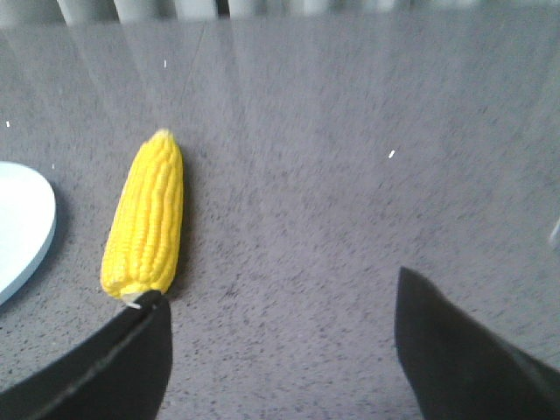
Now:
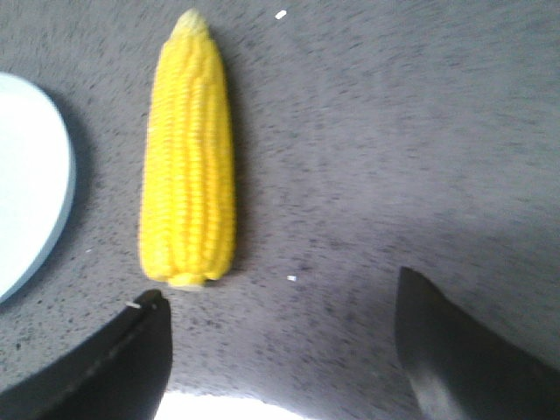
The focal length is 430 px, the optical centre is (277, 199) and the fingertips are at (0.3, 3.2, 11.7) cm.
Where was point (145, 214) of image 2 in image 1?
[110, 242]
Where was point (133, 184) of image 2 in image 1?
[99, 240]
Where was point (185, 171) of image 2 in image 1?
[146, 212]
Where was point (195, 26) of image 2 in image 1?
[167, 136]
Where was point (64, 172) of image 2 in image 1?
[47, 225]
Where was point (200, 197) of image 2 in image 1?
[155, 229]
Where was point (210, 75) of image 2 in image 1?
[173, 162]
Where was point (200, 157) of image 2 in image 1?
[159, 205]
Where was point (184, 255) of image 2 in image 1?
[137, 263]
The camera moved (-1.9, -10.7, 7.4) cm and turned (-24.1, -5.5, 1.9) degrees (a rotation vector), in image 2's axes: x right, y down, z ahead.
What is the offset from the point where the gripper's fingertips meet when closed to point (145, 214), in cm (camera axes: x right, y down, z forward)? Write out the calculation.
In image 1: (110, 242)
Lens distortion: small
With the camera's turn undone = (110, 242) rotated by (24.1, 5.5, -1.9) degrees = (149, 63)
Disparity in y = 63 - 214 = -151 px
Pixels from centre = 63 - 199 = -136 px
Depth = (focal length · move down - pixels from centre · move ahead) / disparity = (430 · (-10.7) - (-136) · 7.4) / (-151) = (-4601 - (-1006.4)) / (-151) = -3594.6 / (-151) = 23.8 cm
Right of the camera = (x - centre x) · depth / focal length = (145 - 277) · 23.8 / 430 = -7.3 cm
Down from the camera = (y - centre y) · depth / focal length = (214 - 199) · 23.8 / 430 = 0.8 cm
Offset = (right, down, depth) - fingertips = (-7.3, 0.8, 23.8) - (0.3, 3.2, 11.7) = (-7.6, -2.4, 12.1) cm
Would closing now pinch that exact spot? no
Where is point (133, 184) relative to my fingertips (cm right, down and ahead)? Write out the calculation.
In image 1: (99, 240)
Lens distortion: small
With the camera's turn undone = (99, 240) rotated by (24.1, 5.5, -1.9) degrees = (137, 61)
Disparity in y = 61 - 184 = -123 px
Pixels from centre = 61 - 199 = -138 px
Depth = (focal length · move down - pixels from centre · move ahead) / disparity = (430 · (-10.7) - (-138) · 7.4) / (-123) = (-4601 - (-1021.2)) / (-123) = -3579.8 / (-123) = 29.1 cm
Right of the camera = (x - centre x) · depth / focal length = (133 - 277) · 29.1 / 430 = -9.7 cm
Down from the camera = (y - centre y) · depth / focal length = (184 - 199) · 29.1 / 430 = -1.0 cm
Offset = (right, down, depth) - fingertips = (-9.7, -1.0, 29.1) - (0.3, 3.2, 11.7) = (-10.0, -4.2, 17.4) cm
Would closing now pinch that exact spot? no
